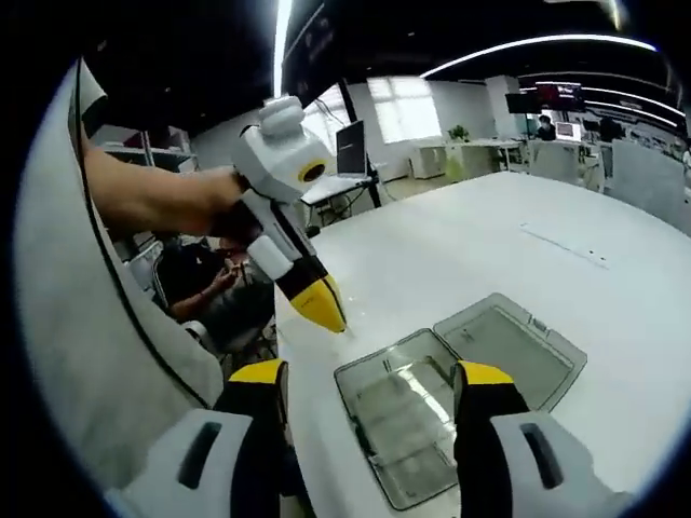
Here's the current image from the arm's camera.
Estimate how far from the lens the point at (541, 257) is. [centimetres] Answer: 34.8 centimetres
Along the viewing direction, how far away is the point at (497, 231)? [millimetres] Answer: 478 millimetres
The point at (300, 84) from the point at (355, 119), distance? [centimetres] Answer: 31.5 centimetres
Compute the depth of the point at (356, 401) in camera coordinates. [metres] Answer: 0.225 metres
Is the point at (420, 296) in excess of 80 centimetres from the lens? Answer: no
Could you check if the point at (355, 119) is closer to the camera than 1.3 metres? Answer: yes
